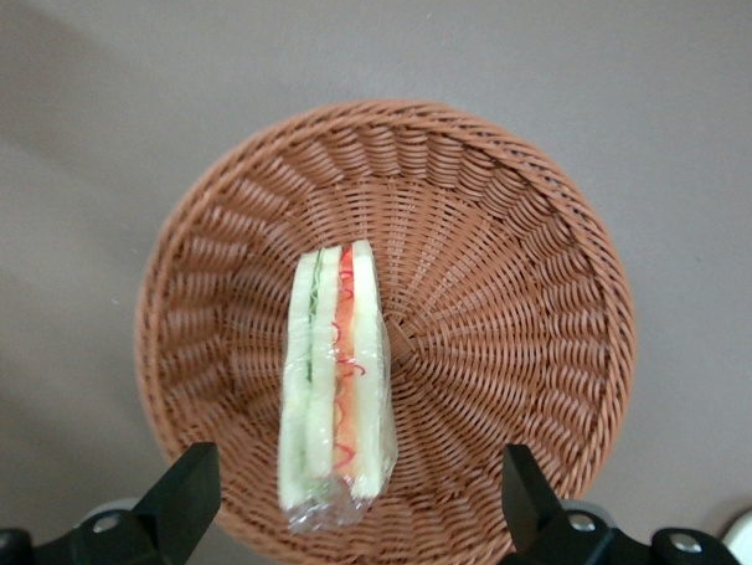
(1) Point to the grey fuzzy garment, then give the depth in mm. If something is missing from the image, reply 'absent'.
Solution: absent
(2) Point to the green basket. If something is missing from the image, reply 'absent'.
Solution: absent
(3) The basket seen at (583, 292), relative to the gripper: left side or right side? If something is missing from the image, reply 'absent'.
Solution: right
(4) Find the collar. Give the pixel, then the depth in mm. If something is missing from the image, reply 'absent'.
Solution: absent
